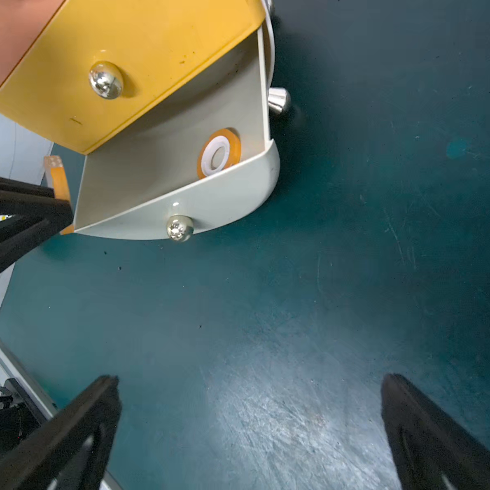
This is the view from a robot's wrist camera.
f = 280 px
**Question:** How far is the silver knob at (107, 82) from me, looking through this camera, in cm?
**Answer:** About 19.8 cm.

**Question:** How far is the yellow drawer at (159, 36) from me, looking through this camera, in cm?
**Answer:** About 18.6 cm.

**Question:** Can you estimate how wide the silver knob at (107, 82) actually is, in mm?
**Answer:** I'd estimate 23 mm.

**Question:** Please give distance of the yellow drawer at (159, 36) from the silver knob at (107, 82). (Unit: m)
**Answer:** Estimated: 0.048 m.

